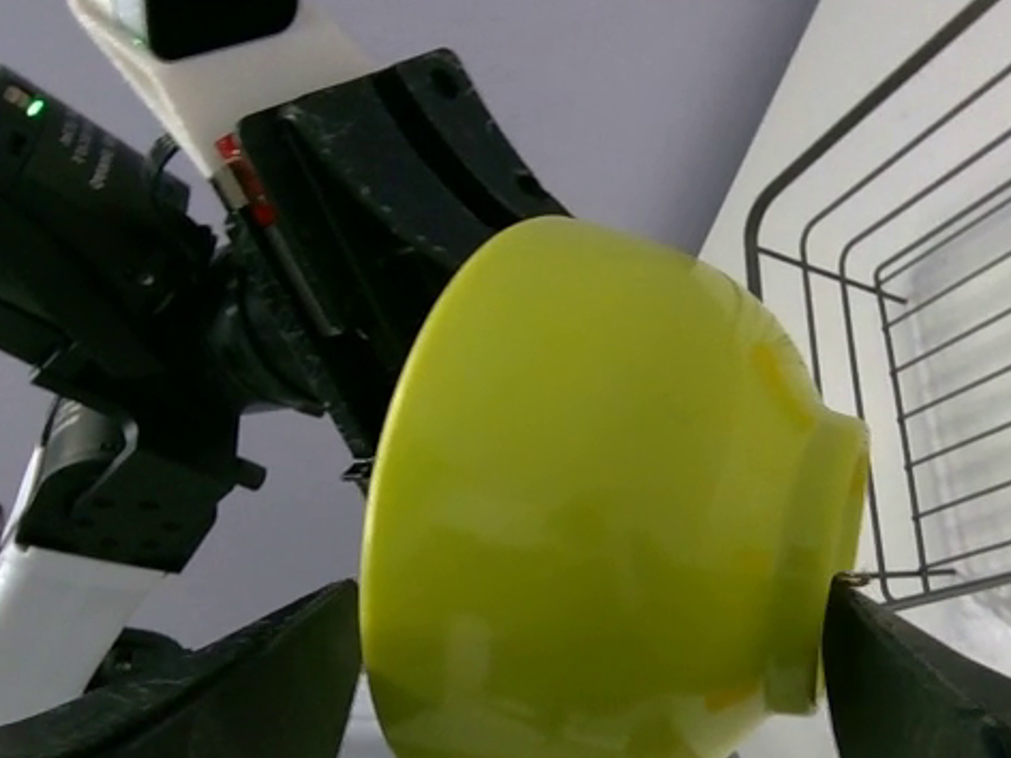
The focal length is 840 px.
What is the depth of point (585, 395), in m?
0.118
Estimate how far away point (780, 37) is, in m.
0.691
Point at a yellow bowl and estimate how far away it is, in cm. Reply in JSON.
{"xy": [617, 484], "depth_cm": 11.8}
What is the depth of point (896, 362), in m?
0.518
